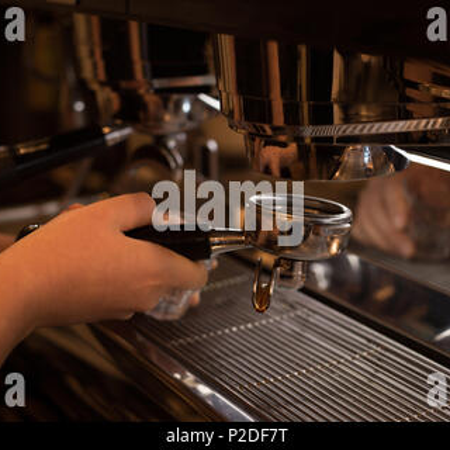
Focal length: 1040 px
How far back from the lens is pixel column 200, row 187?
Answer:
89.8 centimetres.
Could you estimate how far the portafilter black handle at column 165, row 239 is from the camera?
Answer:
66.5 centimetres.
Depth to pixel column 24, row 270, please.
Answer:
63.3 centimetres.
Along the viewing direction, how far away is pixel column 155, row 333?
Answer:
73.0 centimetres.
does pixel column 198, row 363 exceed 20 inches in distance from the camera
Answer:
Yep.
